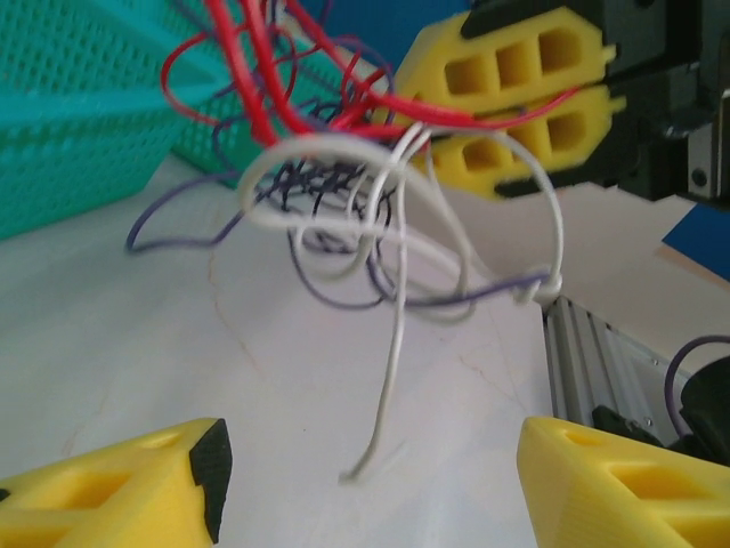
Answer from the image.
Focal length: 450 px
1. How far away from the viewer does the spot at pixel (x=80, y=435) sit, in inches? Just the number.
7.7
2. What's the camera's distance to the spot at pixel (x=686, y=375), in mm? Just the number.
570
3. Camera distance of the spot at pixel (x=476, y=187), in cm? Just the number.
13.5
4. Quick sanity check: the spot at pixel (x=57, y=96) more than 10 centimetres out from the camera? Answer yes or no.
Yes
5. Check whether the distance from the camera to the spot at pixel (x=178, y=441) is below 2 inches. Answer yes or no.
No
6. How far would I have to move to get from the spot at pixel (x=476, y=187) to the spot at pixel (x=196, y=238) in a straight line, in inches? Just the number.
10.2
